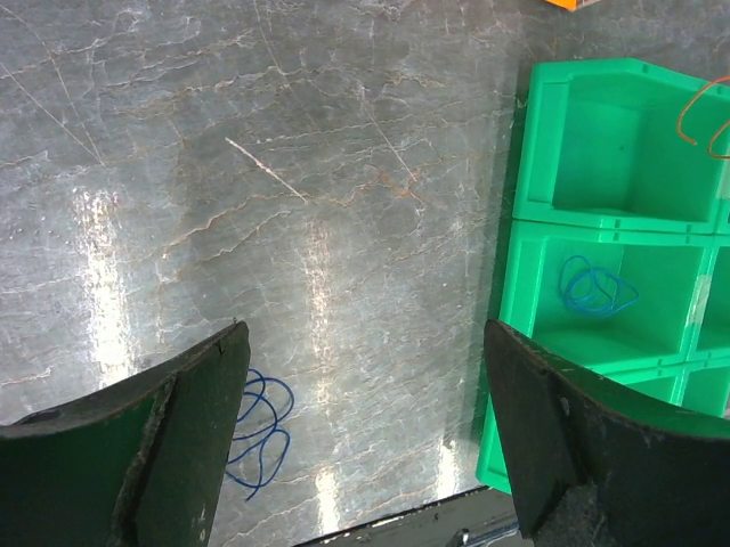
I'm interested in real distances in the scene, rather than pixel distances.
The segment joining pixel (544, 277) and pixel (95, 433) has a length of 0.41 metres.
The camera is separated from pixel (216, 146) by 0.29 metres.
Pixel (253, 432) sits 0.34 metres from the camera.
